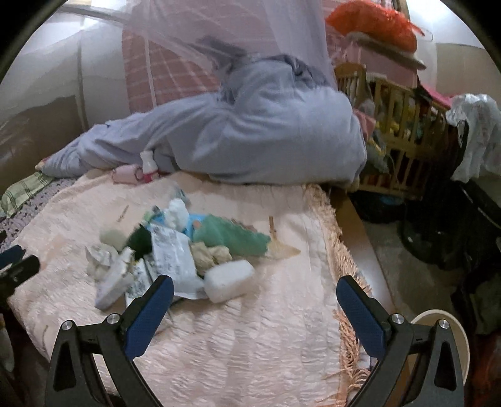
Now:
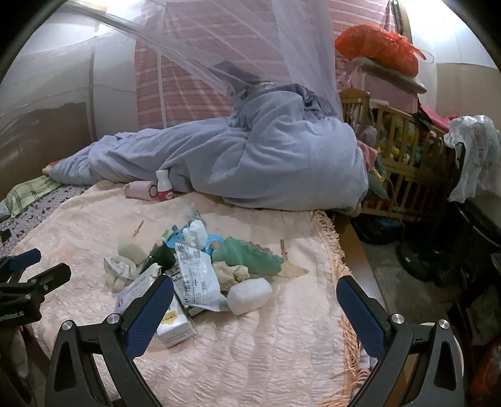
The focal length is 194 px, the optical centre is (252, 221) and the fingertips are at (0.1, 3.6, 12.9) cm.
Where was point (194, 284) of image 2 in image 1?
[167, 269]
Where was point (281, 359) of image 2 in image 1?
[264, 357]
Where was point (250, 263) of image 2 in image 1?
[232, 243]
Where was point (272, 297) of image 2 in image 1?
[257, 282]
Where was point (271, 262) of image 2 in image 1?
[256, 242]
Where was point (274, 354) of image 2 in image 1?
[255, 351]
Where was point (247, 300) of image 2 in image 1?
[225, 286]
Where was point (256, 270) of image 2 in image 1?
[239, 251]
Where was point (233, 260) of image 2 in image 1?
[213, 240]
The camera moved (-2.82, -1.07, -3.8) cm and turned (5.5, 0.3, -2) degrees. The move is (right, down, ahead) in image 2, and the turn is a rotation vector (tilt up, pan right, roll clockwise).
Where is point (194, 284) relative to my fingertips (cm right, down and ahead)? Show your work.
Same point in image 1: (167, 269)
Lens distortion: too large to triangulate
Depth by eye ~ 24.7 cm
Right of the camera ~ -7.9 cm
Down from the camera ~ 8.6 cm
Offset = (right, down, depth) - fingertips = (-7.9, 8.6, 24.7) - (0.1, 3.6, 12.9) = (-8.0, 5.0, 11.8) cm
Would closing now pinch that exact spot? no
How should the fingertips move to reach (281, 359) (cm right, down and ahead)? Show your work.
Same point in image 1: (264, 357)
Lens distortion: too large to triangulate
Depth by eye ~ 18.8 cm
Right of the camera ~ 3.5 cm
Down from the camera ~ 16.5 cm
Offset = (right, down, depth) - fingertips = (3.5, 16.5, 18.8) - (0.1, 3.6, 12.9) = (3.4, 12.9, 5.9) cm
Would closing now pinch that exact spot? no
